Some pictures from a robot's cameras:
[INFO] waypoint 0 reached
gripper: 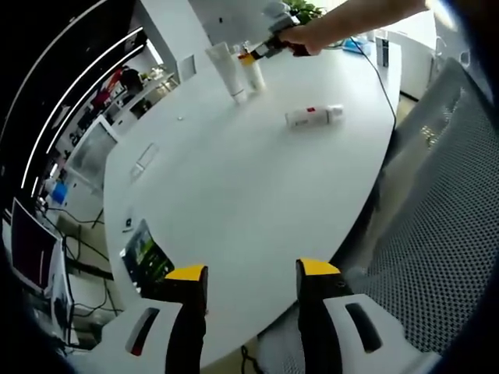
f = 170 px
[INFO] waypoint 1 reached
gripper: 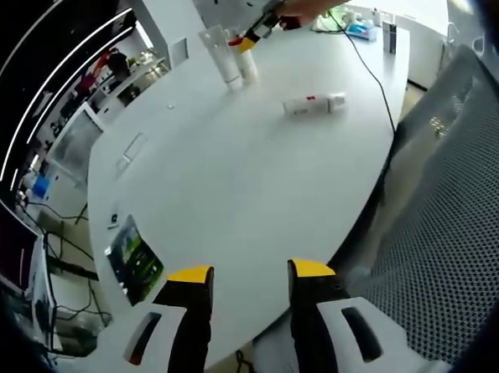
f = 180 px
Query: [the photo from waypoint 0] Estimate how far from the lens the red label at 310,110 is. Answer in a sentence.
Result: The red label at 310,110 sits about 10.7 in away.
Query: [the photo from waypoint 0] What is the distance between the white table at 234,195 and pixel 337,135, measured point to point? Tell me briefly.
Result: ~8.3 in
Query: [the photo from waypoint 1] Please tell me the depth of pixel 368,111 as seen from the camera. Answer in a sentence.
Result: I'd estimate 10.1 in.
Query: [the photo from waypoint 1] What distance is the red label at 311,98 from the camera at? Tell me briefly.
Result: Roughly 10.5 in.
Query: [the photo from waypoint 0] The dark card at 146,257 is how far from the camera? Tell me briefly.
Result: Depth: 9.7 in.
